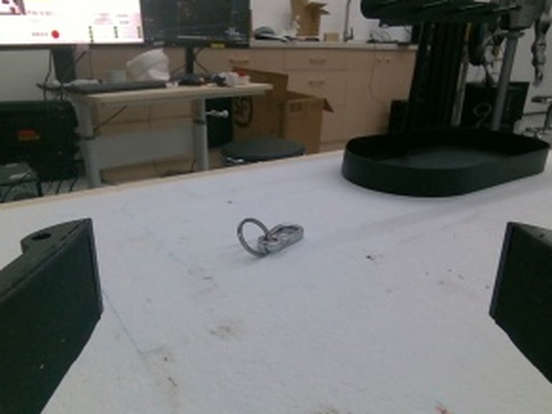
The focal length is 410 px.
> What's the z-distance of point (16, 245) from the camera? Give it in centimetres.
29.8
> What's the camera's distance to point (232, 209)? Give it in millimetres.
378
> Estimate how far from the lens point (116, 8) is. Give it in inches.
63.7
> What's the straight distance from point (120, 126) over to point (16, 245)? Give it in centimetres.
197.3
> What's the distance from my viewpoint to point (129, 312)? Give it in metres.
0.225
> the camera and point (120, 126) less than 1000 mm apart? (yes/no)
no
